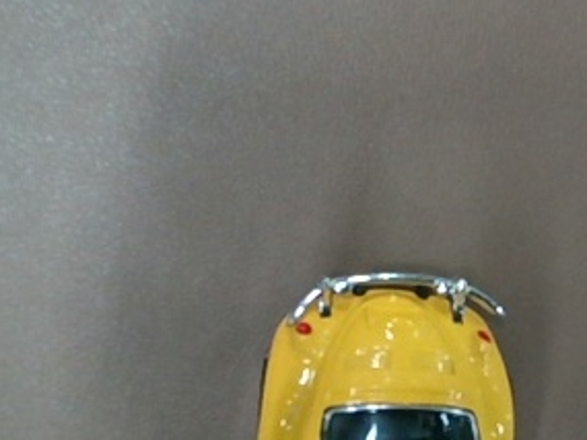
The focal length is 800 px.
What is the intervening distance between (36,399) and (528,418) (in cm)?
9.4

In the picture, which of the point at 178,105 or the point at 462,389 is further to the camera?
the point at 178,105

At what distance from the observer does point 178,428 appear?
15.4 centimetres

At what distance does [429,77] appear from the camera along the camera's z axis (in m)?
0.151

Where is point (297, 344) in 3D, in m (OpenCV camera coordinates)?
(0.001, 0.021, 0.135)

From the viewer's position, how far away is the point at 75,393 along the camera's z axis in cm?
15.3

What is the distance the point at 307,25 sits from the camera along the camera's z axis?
0.151 meters

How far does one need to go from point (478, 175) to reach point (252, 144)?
43mm

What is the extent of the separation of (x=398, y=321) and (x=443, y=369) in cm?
1.1

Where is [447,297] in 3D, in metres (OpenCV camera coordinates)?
(0.028, 0.014, 0.141)

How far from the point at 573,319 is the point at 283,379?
62 mm

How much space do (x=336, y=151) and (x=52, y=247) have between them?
0.054 m

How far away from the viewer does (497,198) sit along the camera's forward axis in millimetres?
153

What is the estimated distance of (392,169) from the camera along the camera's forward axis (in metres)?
0.152

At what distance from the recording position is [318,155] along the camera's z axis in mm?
152

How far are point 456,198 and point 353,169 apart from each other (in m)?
0.021

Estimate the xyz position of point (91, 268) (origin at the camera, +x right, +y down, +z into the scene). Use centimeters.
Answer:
(-3.6, 0.9, 15.2)

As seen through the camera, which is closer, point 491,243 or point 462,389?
point 462,389

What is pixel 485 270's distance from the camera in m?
0.154

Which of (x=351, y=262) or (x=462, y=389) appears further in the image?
(x=351, y=262)

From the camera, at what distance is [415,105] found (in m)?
0.152
